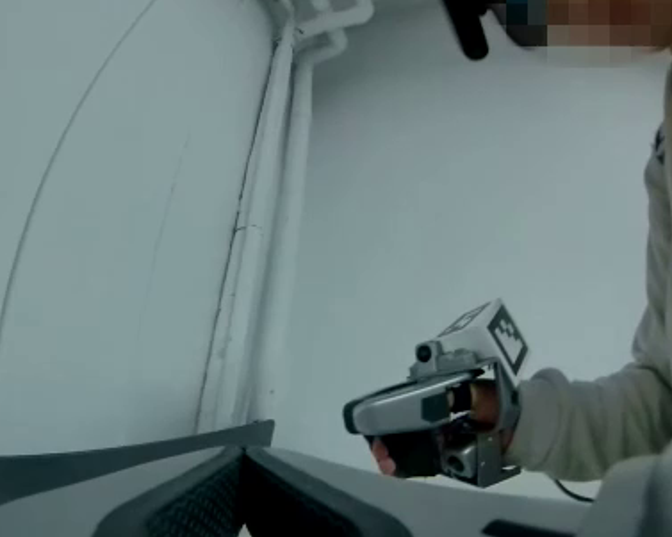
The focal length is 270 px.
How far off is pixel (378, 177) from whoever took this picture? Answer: Around 1302 mm.
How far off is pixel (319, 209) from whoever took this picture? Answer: Around 1305 mm.
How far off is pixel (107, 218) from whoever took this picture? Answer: Around 411 mm.
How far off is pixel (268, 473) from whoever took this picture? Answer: Around 74 mm.
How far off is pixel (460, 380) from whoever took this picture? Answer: Around 214 mm.
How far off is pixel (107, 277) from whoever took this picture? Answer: Around 402 mm.
